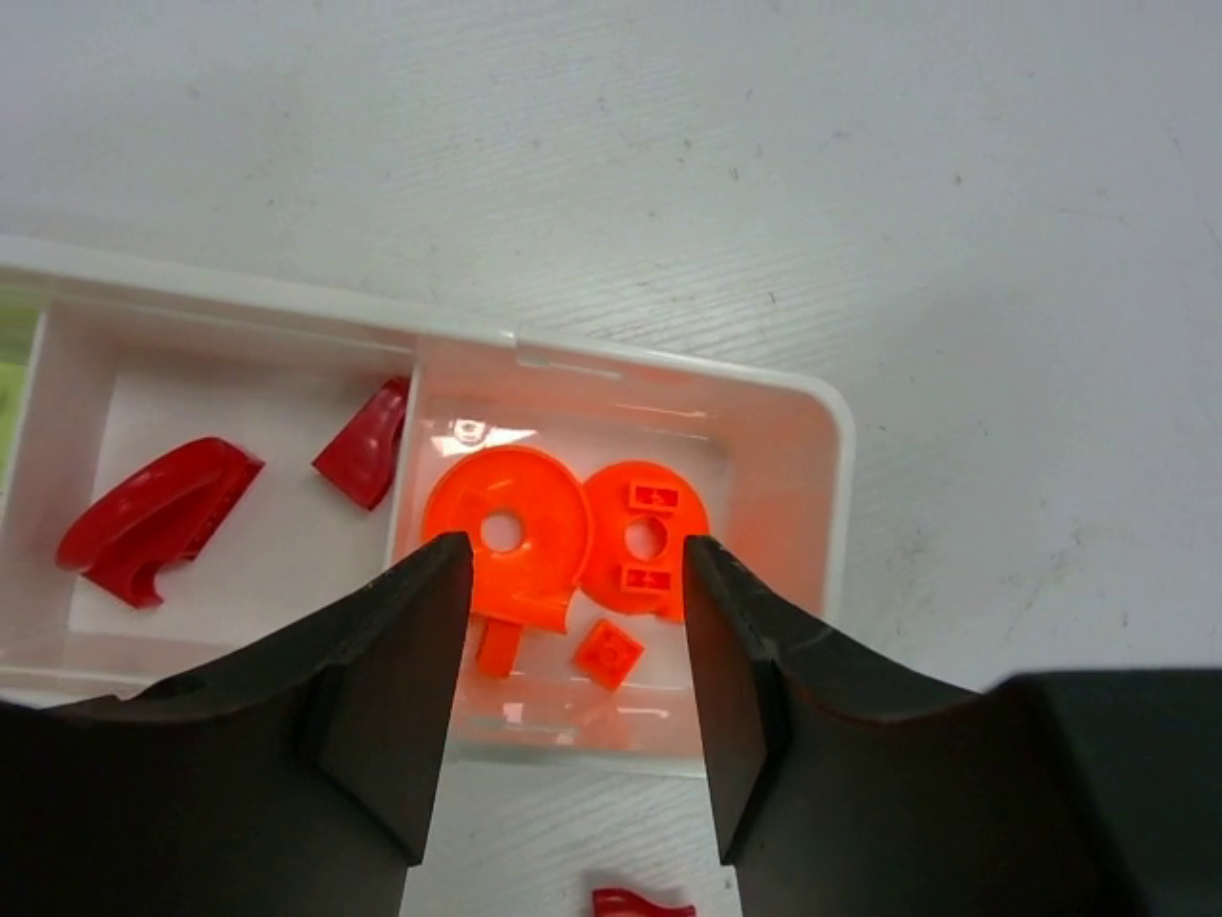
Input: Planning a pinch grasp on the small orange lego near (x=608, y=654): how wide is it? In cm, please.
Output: about 1.6 centimetres
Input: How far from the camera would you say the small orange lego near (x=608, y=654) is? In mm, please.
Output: about 226 millimetres
